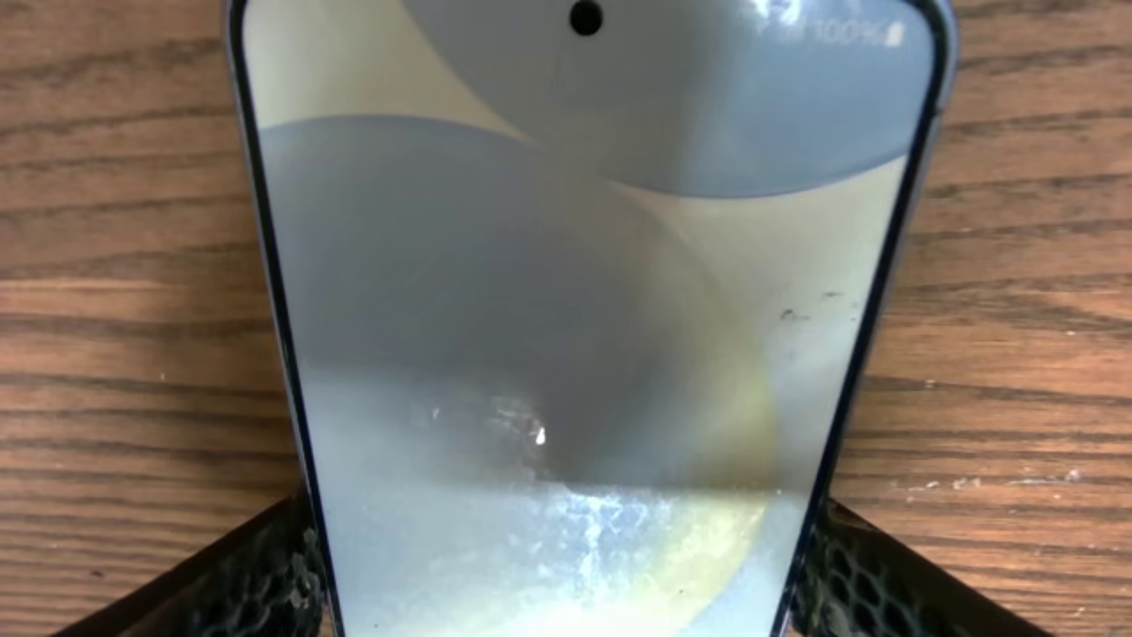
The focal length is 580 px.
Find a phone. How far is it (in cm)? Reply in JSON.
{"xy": [588, 186], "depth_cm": 6.6}
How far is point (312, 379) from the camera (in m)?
0.077
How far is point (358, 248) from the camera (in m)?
0.069
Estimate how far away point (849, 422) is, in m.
0.086
